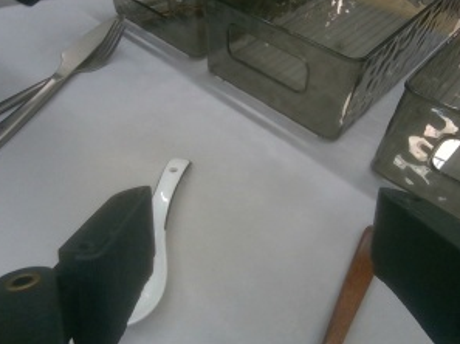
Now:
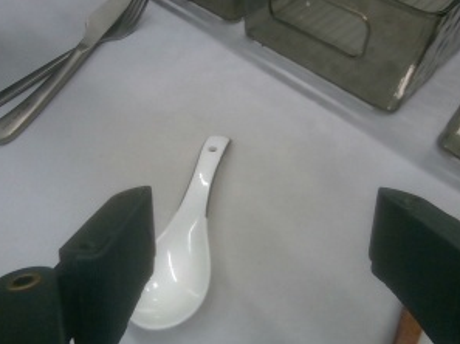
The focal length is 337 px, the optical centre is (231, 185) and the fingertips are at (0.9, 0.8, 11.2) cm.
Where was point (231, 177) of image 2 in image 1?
[189, 194]
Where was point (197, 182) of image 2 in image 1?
[158, 198]
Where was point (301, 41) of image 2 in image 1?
[255, 77]
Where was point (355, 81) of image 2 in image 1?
[302, 113]
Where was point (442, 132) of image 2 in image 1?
[374, 157]
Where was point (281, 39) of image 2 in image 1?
[238, 75]
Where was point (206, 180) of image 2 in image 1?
[166, 197]
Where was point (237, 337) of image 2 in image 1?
[189, 337]
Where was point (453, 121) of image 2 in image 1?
[381, 148]
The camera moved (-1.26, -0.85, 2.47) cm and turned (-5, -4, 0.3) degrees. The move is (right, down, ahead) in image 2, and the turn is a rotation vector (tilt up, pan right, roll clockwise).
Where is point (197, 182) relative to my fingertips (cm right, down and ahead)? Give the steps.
Match in image 1: (158, 198)
Lens distortion: small
Corrected for the turn = (158, 198) rotated by (5, 4, -0.3) degrees = (182, 169)
Disparity in x = 182 - 197 = -15 px
Pixels from centre = 182 - 231 = -49 px
Depth = (focal length * move right - pixels from centre * move ahead) / disparity = (337 * (-1.26) - (-49) * 2.47) / (-15) = (-424.62 - (-121.03)) / (-15) = -303.59 / (-15) = 20.2 cm
Right of the camera = (x - centre x) * depth / focal length = (197 - 231) * 20.2 / 337 = -2.0 cm
Down from the camera = (y - centre y) * depth / focal length = (182 - 185) * 20.2 / 337 = -0.2 cm
Offset = (right, down, depth) - fingertips = (-2.0, -0.2, 20.2) - (0.9, 0.8, 11.2) = (-2.9, -1.0, 9.0) cm
Between the fingers? no
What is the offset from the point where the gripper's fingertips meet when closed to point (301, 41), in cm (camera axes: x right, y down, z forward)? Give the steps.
Match in image 1: (255, 77)
Lens distortion: small
Corrected for the turn = (255, 77) rotated by (5, 4, -0.3) degrees = (279, 42)
Disparity in x = 279 - 301 = -22 px
Pixels from centre = 279 - 231 = 48 px
Depth = (focal length * move right - pixels from centre * move ahead) / disparity = (337 * (-1.26) - 48 * 2.47) / (-22) = (-424.62 - 118.56) / (-22) = -543.18 / (-22) = 24.7 cm
Right of the camera: about 5.2 cm
Down from the camera: about -10.7 cm
Offset = (right, down, depth) - fingertips = (5.2, -10.7, 24.7) - (0.9, 0.8, 11.2) = (4.3, -11.5, 13.5) cm
Between the fingers? no
